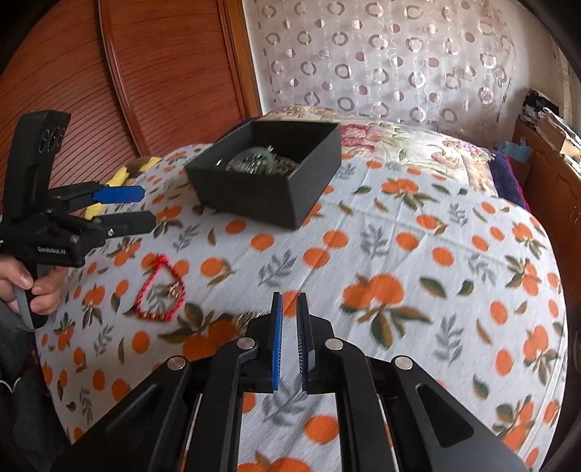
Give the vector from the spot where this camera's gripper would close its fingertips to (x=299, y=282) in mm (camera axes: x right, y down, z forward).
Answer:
(6, -9, 32)

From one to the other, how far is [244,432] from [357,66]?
7.004 ft

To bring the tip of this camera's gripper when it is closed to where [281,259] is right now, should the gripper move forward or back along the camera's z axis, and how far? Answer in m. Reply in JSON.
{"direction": "forward", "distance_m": 0.048}

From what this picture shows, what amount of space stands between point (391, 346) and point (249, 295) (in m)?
0.105

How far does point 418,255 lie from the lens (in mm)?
159

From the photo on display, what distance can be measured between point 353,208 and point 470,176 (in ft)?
2.807

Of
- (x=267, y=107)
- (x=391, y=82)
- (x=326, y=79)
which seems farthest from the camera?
(x=267, y=107)

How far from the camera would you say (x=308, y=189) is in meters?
0.188

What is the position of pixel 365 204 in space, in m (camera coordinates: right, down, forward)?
(0.074, -0.039, 0.207)

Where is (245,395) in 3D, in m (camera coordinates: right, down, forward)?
(-0.026, 0.091, 0.110)

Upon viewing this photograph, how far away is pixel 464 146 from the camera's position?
2.708ft

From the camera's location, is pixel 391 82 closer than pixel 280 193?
No

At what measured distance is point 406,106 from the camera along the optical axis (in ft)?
4.720

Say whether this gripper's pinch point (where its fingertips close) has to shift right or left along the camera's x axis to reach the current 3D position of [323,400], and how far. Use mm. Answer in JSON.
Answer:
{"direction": "right", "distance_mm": 18}

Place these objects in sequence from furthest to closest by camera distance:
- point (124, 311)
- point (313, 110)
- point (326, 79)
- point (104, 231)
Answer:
point (326, 79)
point (313, 110)
point (124, 311)
point (104, 231)

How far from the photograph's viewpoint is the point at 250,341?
0.078m

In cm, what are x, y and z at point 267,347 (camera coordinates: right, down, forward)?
(-0.8, 3.9, 7.9)

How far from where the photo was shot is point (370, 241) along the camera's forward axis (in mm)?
176

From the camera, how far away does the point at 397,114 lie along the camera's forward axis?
153.8cm

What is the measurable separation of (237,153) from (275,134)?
0.179 feet

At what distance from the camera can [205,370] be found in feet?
0.227

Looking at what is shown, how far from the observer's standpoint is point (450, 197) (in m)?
0.198

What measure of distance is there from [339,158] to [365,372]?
0.233 meters

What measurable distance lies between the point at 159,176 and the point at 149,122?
2.126 feet

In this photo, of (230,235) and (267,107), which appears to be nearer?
(230,235)

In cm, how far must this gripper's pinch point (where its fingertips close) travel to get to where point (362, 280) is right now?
5.8

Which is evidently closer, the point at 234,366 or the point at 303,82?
the point at 234,366
